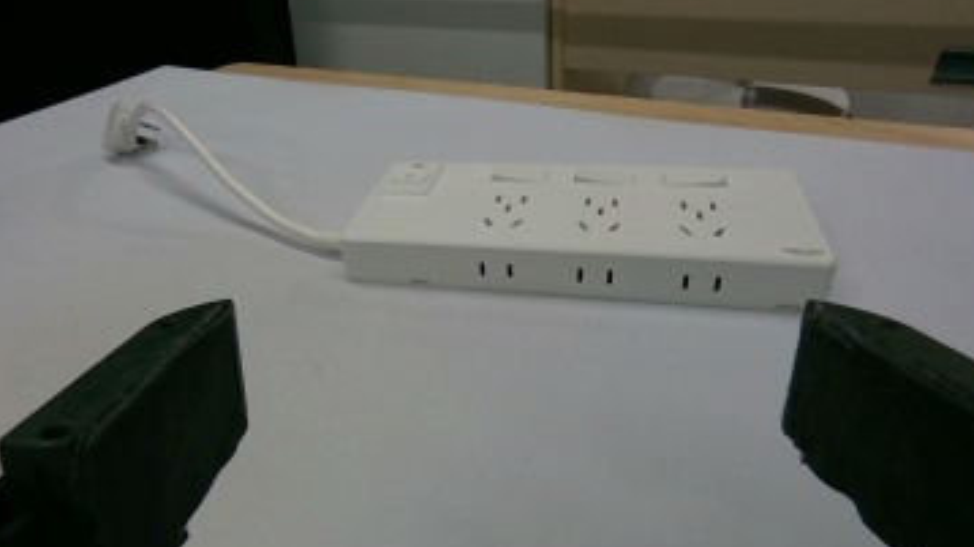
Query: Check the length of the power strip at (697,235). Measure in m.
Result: Approx. 0.209 metres
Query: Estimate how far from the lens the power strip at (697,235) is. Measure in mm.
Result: Approx. 251 millimetres
